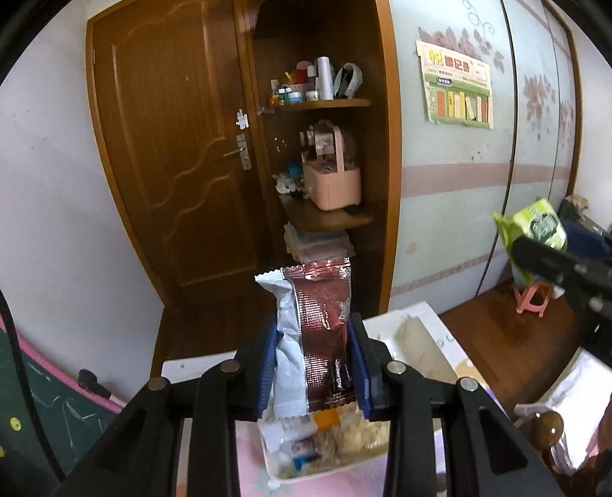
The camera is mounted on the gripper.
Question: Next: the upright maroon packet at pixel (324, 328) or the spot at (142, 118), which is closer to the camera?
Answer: The upright maroon packet at pixel (324, 328).

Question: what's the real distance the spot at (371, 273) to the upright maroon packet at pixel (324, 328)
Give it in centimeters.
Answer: 97.9 centimeters.

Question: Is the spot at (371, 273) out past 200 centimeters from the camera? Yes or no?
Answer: No.

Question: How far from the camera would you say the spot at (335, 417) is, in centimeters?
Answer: 31.3 centimeters.

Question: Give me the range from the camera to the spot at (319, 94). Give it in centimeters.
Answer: 76.3 centimeters.

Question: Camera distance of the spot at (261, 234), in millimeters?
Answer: 1431 millimeters.

